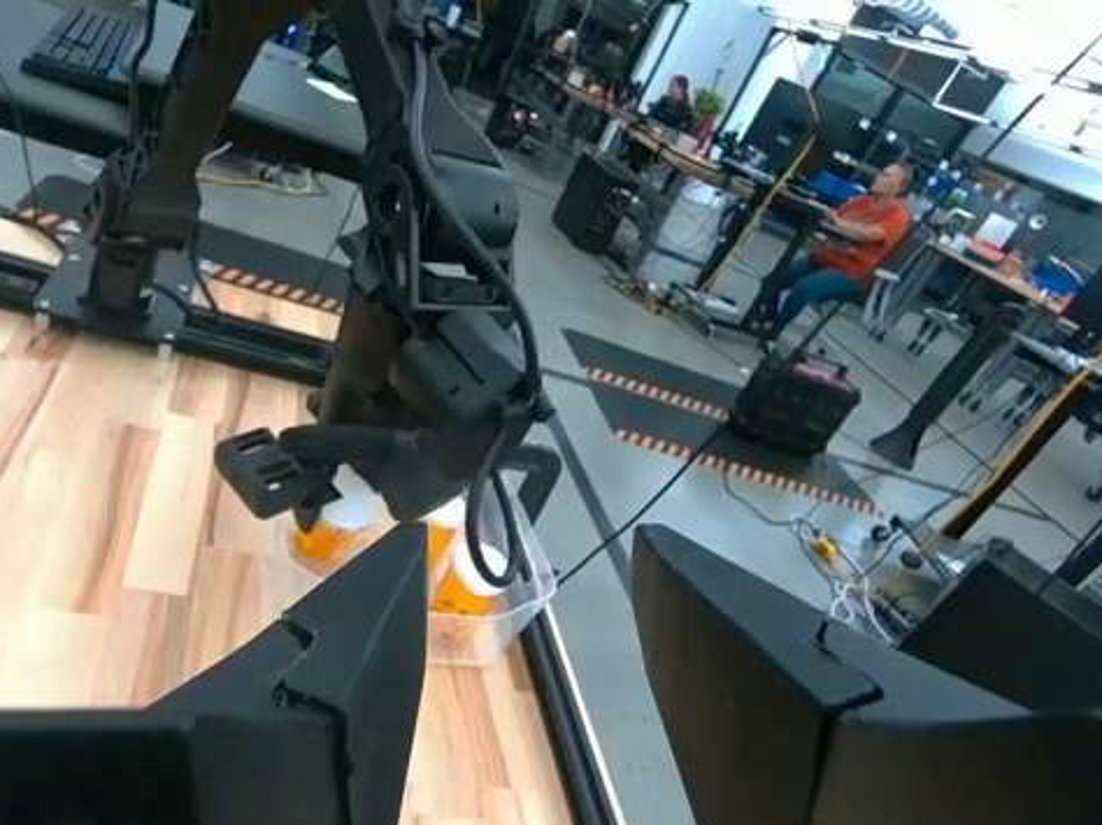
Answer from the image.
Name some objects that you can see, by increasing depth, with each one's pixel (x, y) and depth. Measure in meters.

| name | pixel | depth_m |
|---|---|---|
| clear plastic container | [452, 640] | 0.529 |
| black keyboard | [84, 52] | 1.070 |
| black storage case | [798, 405] | 3.540 |
| black computer monitor | [786, 117] | 4.585 |
| green potted plant | [707, 105] | 5.055 |
| black storage case | [596, 196] | 5.150 |
| black computer monitor | [605, 59] | 5.541 |

